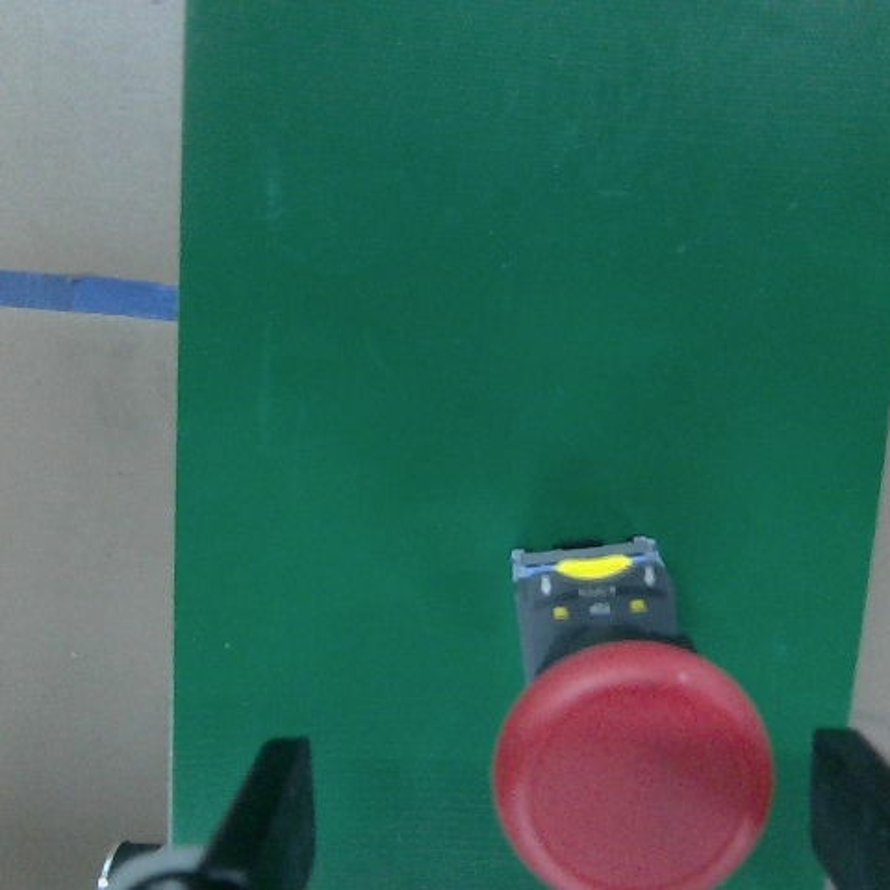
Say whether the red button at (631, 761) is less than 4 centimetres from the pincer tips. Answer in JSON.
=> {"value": true}
